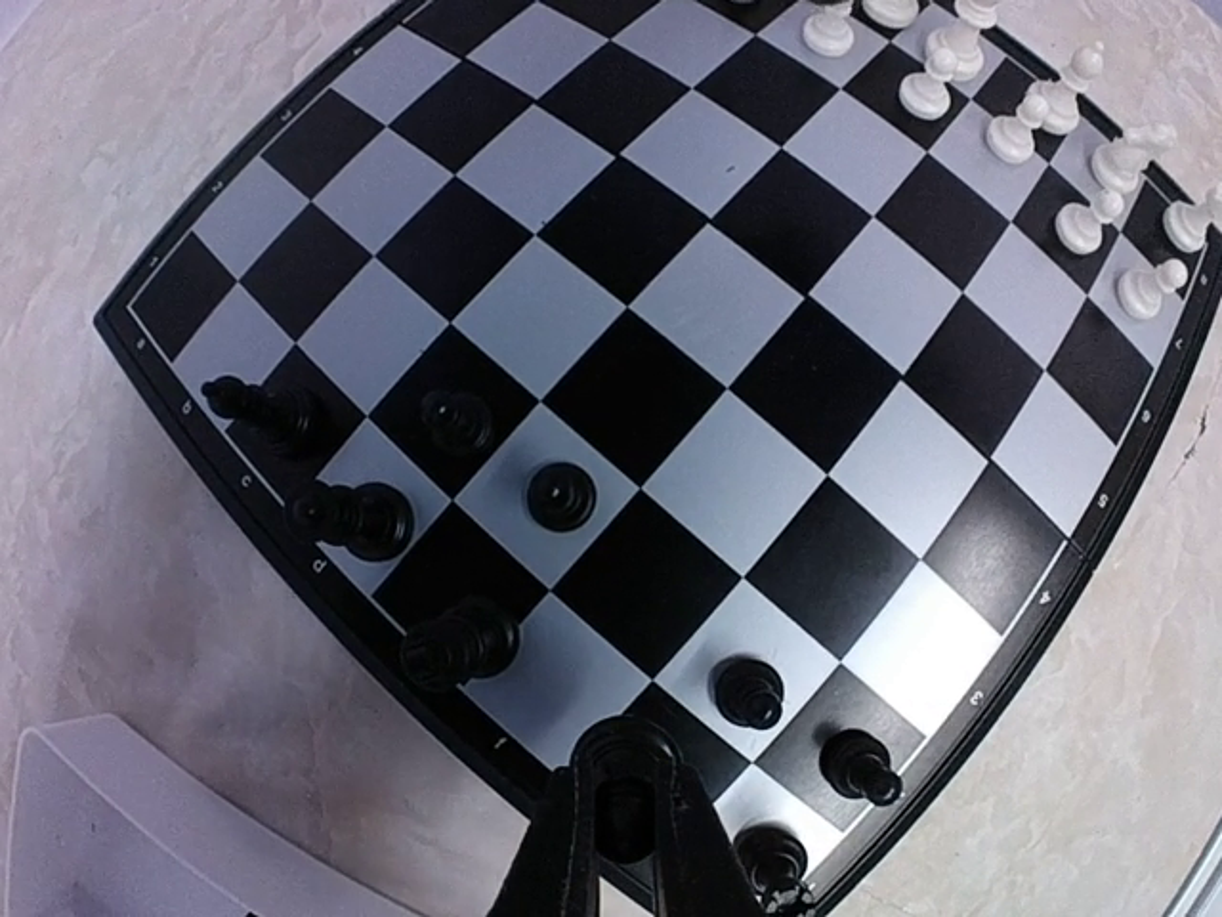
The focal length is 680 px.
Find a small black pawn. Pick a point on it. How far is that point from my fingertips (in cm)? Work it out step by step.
Where the fingertips would meet: pixel (621, 793), depth ≈ 9.4 cm
Small black pawn: pixel (562, 495), depth ≈ 15.1 cm
Ahead = object depth - fingertip depth = 15.1 - 9.4 = 5.7 cm
Right of the fingertips ≈ -1.3 cm
Down from the fingertips ≈ -4.3 cm
Straight-line distance = √(ahead² + right² + down²) = √(5.7² + (-1.3)² + (-4.3)²) = 7.3 cm
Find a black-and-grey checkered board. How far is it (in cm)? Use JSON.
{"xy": [736, 287], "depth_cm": 16.3}
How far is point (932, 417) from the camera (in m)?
0.16
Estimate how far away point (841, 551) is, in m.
0.15
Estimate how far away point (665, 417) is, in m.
0.16
